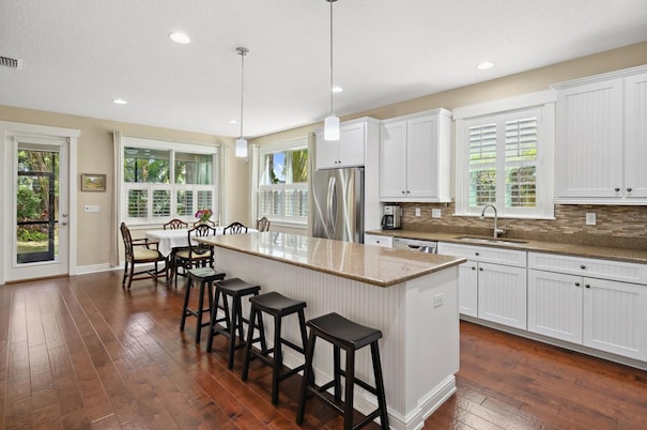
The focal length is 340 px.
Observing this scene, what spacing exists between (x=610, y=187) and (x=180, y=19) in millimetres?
3775

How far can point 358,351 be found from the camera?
6.85ft

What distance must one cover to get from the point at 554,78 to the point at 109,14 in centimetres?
402

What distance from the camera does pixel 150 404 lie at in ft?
7.16

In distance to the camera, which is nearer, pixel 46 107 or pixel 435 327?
pixel 435 327

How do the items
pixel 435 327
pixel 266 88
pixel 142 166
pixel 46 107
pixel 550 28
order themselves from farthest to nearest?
pixel 142 166 > pixel 46 107 > pixel 266 88 > pixel 550 28 > pixel 435 327

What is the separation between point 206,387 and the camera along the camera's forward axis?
2.39 meters

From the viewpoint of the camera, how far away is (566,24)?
8.75 ft

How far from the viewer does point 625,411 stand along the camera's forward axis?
2.09 m

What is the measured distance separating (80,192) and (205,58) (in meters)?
3.96

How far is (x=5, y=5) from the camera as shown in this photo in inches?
98.7

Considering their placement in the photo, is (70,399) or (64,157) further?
(64,157)

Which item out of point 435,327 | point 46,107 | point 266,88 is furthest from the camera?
point 46,107

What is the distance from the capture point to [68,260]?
5728 millimetres

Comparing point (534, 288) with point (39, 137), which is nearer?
point (534, 288)

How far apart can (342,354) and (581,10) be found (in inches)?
117

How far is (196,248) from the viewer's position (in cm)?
515

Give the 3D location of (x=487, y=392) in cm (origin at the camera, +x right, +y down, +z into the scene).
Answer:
(111, 120, 231)

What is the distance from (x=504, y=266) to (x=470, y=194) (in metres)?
1.15

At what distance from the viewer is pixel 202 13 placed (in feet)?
8.53

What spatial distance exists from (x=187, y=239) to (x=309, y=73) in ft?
9.85

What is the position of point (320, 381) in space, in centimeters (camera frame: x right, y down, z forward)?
(-2, 115, 238)

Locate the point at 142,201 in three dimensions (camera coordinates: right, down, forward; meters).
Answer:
(-3.42, -0.25, 6.54)
